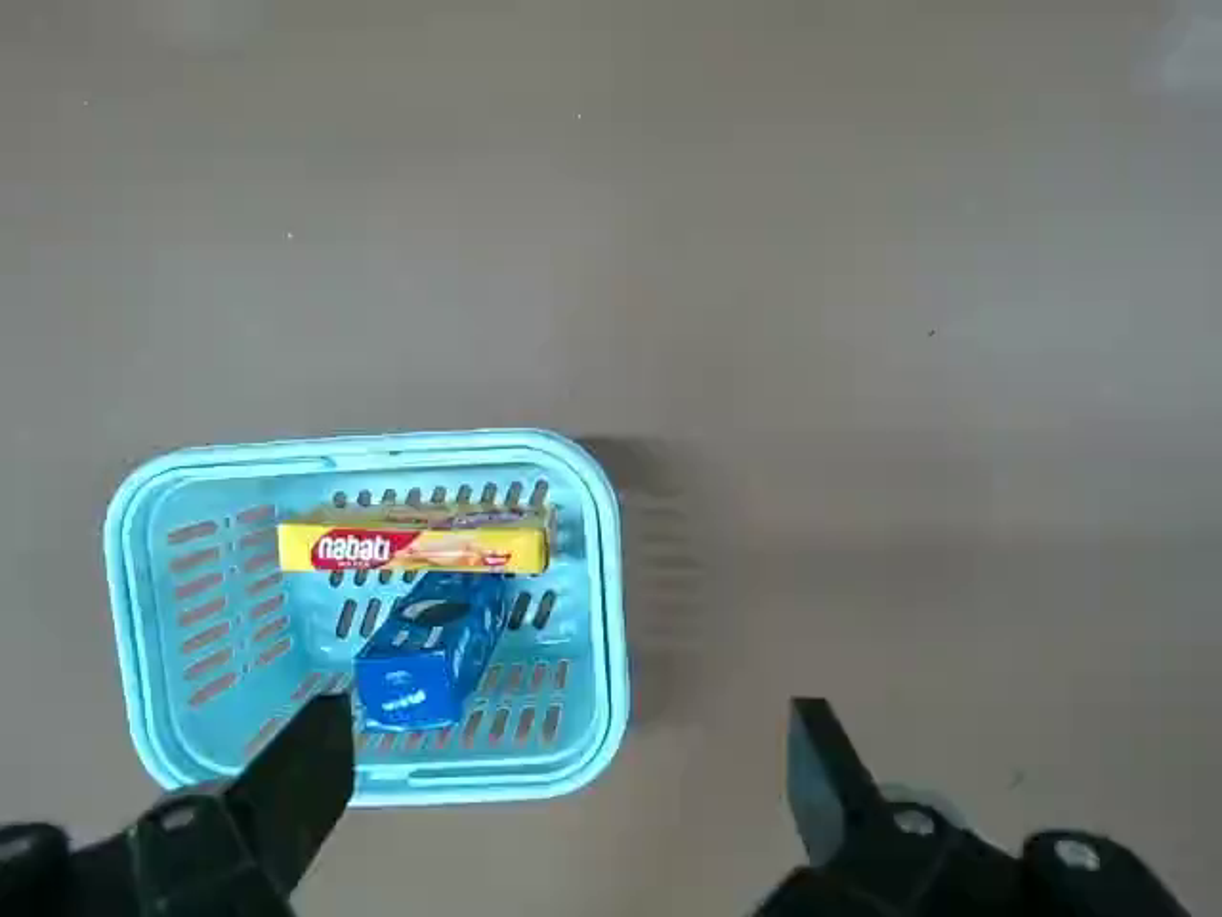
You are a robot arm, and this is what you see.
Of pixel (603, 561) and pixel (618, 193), pixel (618, 193) is lower.
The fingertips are 47.2 centimetres off the work surface.
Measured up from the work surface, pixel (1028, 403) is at 0.0 centimetres.
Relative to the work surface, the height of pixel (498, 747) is 14.9 centimetres.
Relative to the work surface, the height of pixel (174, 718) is 16.4 centimetres.
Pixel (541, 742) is 14.6 centimetres above the work surface.
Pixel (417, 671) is 18.0 centimetres above the work surface.
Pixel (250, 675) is 8.0 centimetres above the work surface.
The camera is 62.1 centimetres above the work surface.
